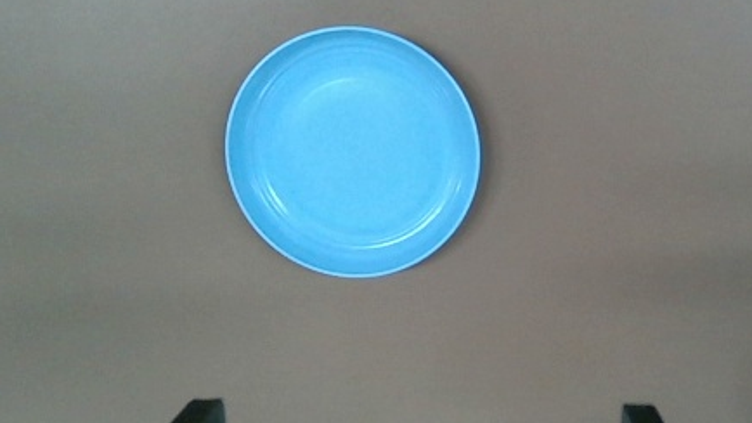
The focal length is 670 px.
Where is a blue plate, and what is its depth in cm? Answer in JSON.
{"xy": [352, 130], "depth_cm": 53.8}
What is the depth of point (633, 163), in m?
0.54
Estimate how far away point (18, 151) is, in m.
0.55
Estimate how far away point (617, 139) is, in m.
0.54
